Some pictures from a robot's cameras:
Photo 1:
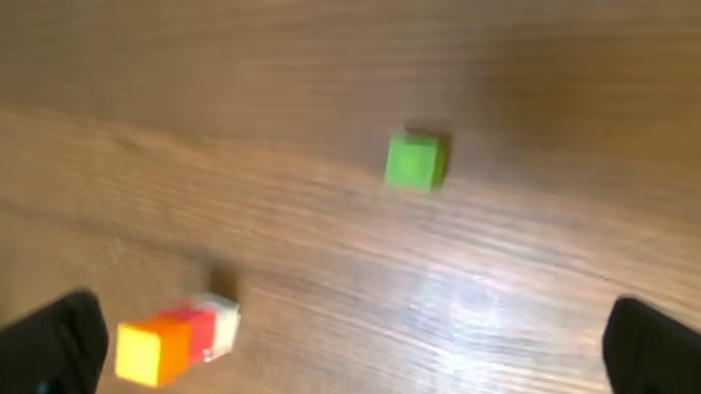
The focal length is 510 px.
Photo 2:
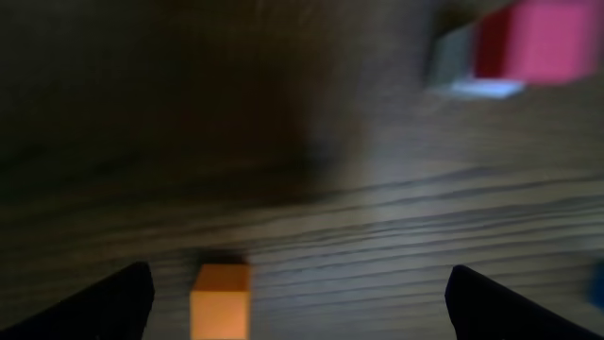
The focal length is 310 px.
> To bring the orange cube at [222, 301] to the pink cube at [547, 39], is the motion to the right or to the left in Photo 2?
Right
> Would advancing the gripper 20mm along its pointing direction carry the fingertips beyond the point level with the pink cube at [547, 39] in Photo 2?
No
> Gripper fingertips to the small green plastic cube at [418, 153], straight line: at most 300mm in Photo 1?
Yes
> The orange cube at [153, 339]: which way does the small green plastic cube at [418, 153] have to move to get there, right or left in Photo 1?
Left
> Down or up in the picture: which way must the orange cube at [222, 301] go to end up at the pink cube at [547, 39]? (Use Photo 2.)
Up
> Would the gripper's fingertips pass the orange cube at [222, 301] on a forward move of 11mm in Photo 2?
No
